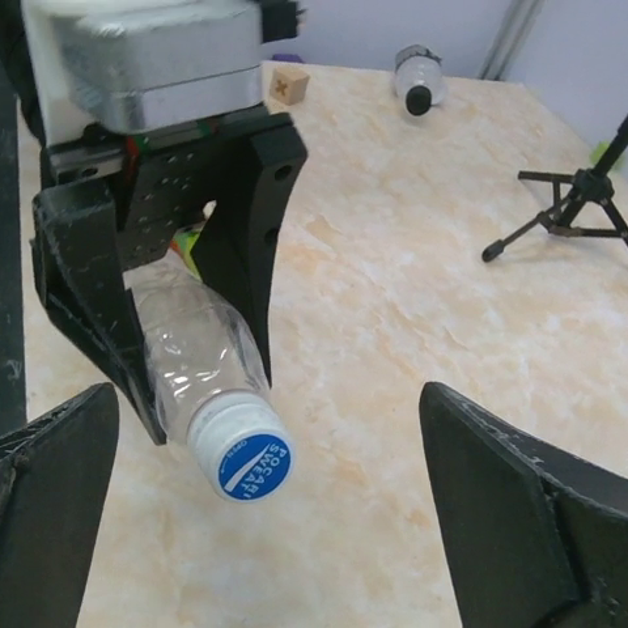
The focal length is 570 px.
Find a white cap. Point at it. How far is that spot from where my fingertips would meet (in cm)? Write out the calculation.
Where the fingertips would meet: at (270, 396), depth ~ 14.9 cm
White cap: at (241, 448), depth ~ 17.3 cm
Forward = object depth - fingertip depth = 17.3 - 14.9 = 2.4 cm
Right of the fingertips ~ -1.0 cm
Down from the fingertips ~ 1.9 cm
Distance = sqrt(forward**2 + right**2 + down**2) = sqrt(2.4**2 + (-1.0)**2 + 1.9**2) = 3.2 cm
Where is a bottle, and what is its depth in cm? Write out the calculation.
Pixel: (418, 71)
Edges: (394, 86), (442, 74)
Span in pixels = sqrt((442 - 394)**2 + (86 - 74)**2) = 49 px
Actual span ~ 5.9 cm
Depth = focal length * actual span / span in pixels = 570 * 5.9 / 49 = 68.6 cm
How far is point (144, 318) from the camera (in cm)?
22.2
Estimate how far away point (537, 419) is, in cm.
40.6
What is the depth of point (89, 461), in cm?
12.4
